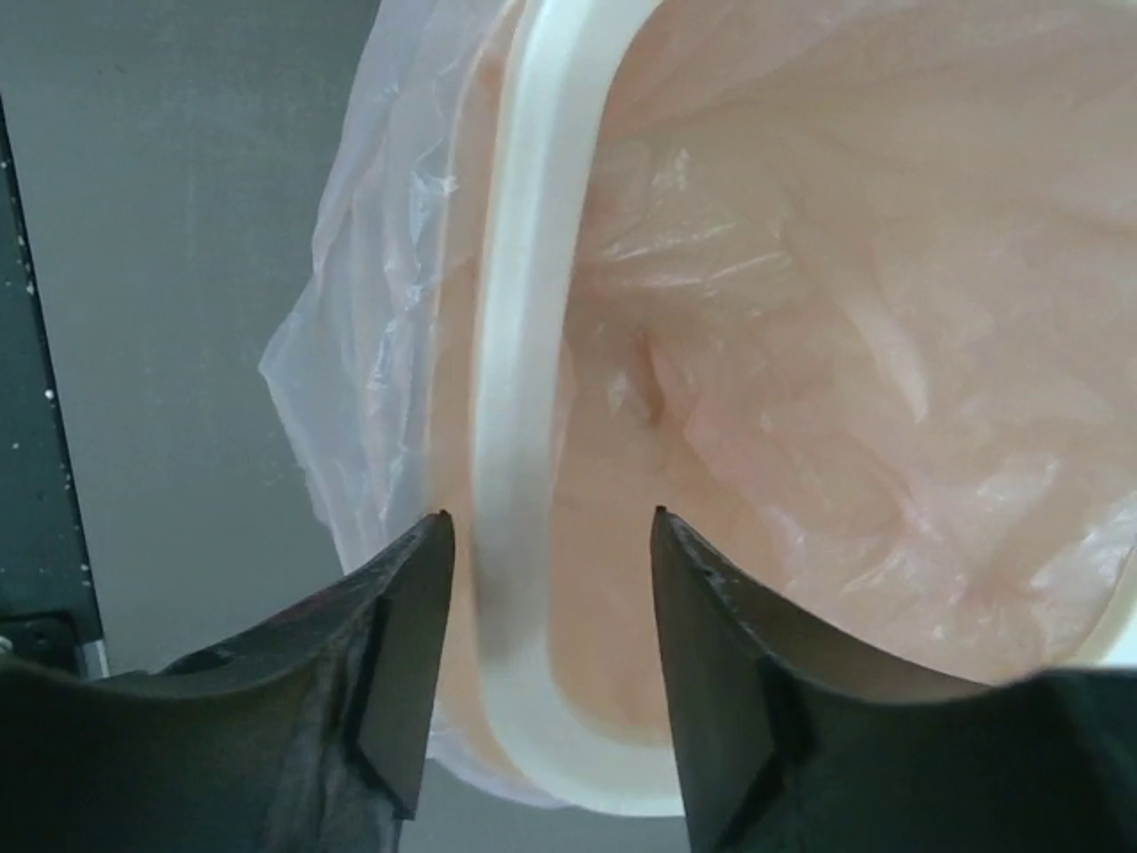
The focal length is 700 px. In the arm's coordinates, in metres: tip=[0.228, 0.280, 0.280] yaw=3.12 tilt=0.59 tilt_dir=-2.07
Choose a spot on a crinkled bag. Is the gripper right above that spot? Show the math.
Crinkled bag: at (850, 345)
Spot straight below the gripper: (551, 526)
Gap right in the image ≈ 0.153 m
Gap up in the image ≈ 0.007 m
Image right, in the arm's axes = (cos(yaw), sin(yaw)) = (cos(3.12), sin(3.12)) = (-1.000, 0.022)
Image up, in the arm's axes = (-sin(yaw), cos(yaw)) = (-0.022, -1.000)
Move = gap right × image right + gap up × image up = 0.153 × (-1.000, 0.022) + 0.007 × (-0.022, -1.000) = (-0.153, -0.004) m
New position = tip + move = (0.228, 0.280) + (-0.153, -0.004) = (0.075, 0.276) m
Length of the move = √((-0.153)² + (-0.004)²) = 0.153 m
Lined up (within 0.02 m)? 0.153 ≥ 0.02, so no
